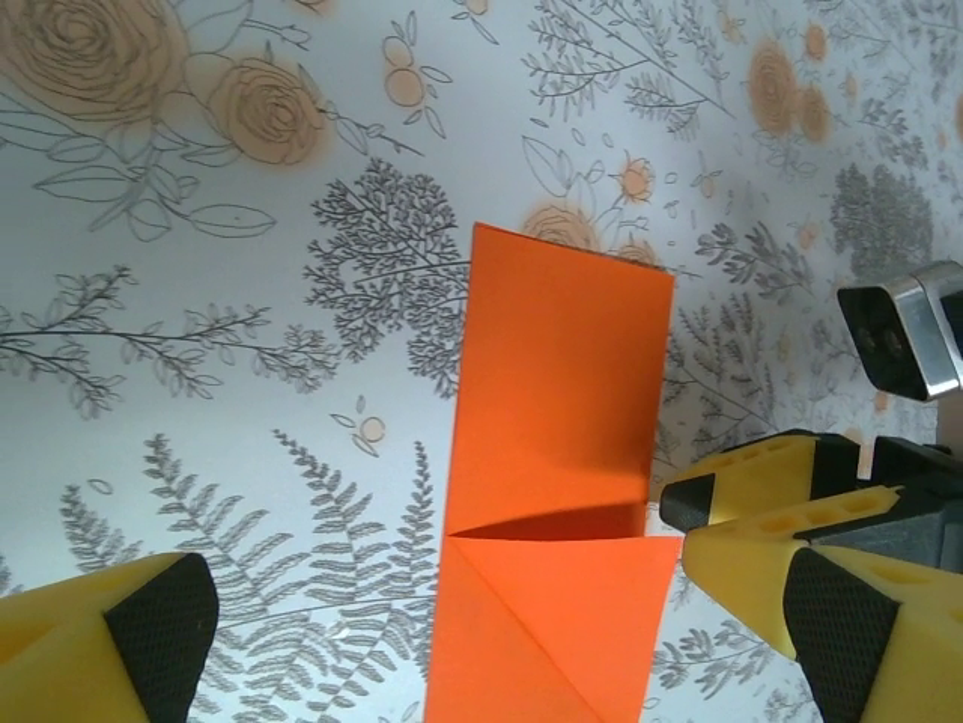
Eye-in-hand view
### What's the left-right and up-down distance between where the gripper is pointing and the orange paper at pixel [552, 586] in mm? Answer in a sentence.
Move 22mm to the right and 95mm down to align with the orange paper at pixel [552, 586].

### Give the along-axis distance from the fingertip plane to the orange paper at pixel [552, 586]. Give it in mm. Answer in a sentence.
That'd be 88mm.

